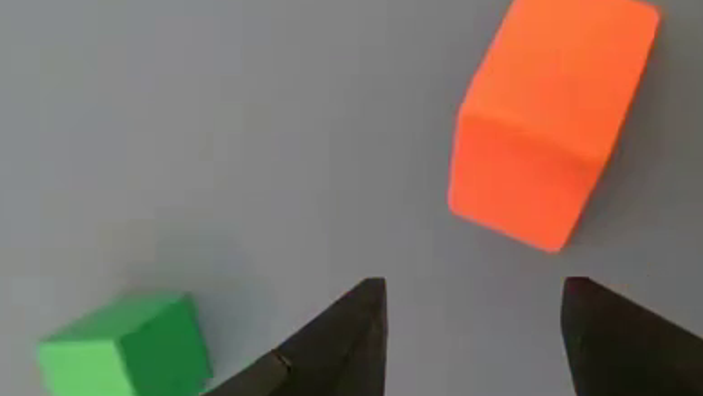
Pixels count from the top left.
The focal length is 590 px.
Relative to the camera, is the orange block at <548, 107> nearer than the spot at pixel <384, 0>?
=> yes
Relative to the camera, is the spot at pixel <266, 288> nearer than the spot at pixel <548, 357>?
=> no
Relative to the camera, is the spot at pixel <620, 357> nearer than the spot at pixel <49, 248>?
=> yes
Relative to the camera, is the spot at pixel <450, 270> nearer than the spot at pixel <656, 31>?
=> no
